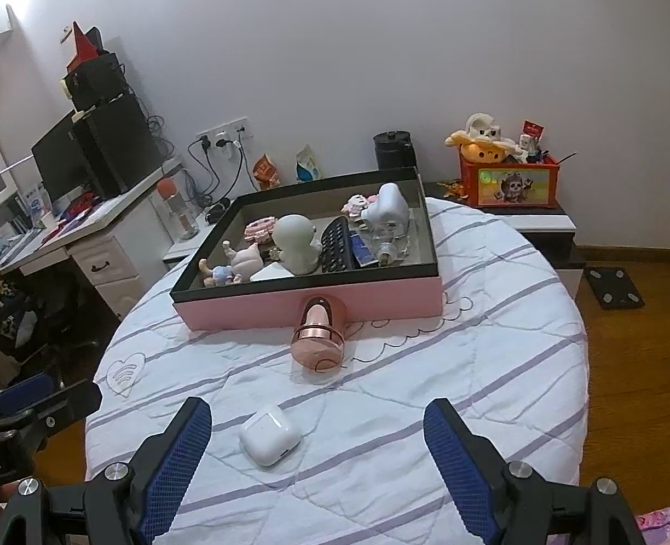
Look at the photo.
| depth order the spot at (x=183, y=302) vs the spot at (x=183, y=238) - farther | the spot at (x=183, y=238) |
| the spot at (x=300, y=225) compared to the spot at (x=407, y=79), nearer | the spot at (x=300, y=225) |
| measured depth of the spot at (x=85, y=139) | 37.5 in |
